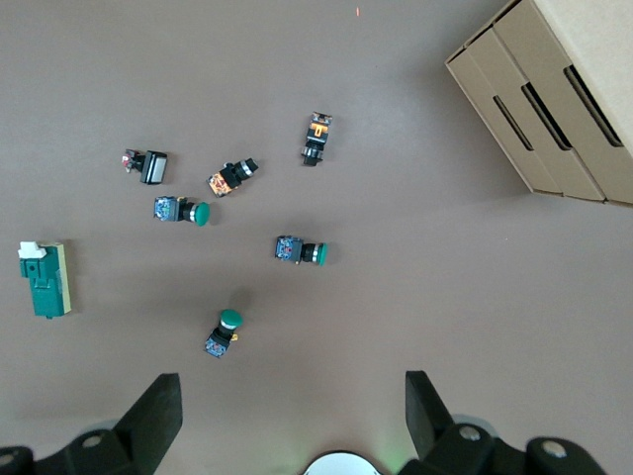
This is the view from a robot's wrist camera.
[request] depth of the spot at (87, 418)
Reply in plain English.
[reply] Relative to the camera, the spot at (87, 418) sits at a depth of 71.1 cm.
[request] What's the difference between how far the spot at (494, 140) is and how far the spot at (154, 384) is from the camera? Reply in plain English.
[reply] The camera's distance to the spot at (494, 140) is greater than its distance to the spot at (154, 384) by 44.6 cm.
[request] distance between the spot at (50, 246) and the load switch at (45, 280)? Reply in plain English.
[reply] The spot at (50, 246) and the load switch at (45, 280) sit about 5.5 cm from each other.
[request] please estimate depth for the load switch at (45, 280)
Reply in plain English.
[reply] The load switch at (45, 280) sits 61.4 cm from the camera.
[request] Estimate the real-world distance between the spot at (154, 384) and the spot at (292, 388). Reply in plain English.
[reply] The estimated distance from the spot at (292, 388) to the spot at (154, 384) is 58.6 cm.
[request] Any idea how far the spot at (87, 418) is from the spot at (494, 140)? Reply in plain English.
[reply] As the crow flies, the spot at (87, 418) to the spot at (494, 140) is 86.4 cm.
[request] How far from the camera would you say the spot at (237, 332) is? Reply in plain English.
[reply] As far as I can tell, the spot at (237, 332) is 66.4 cm from the camera.
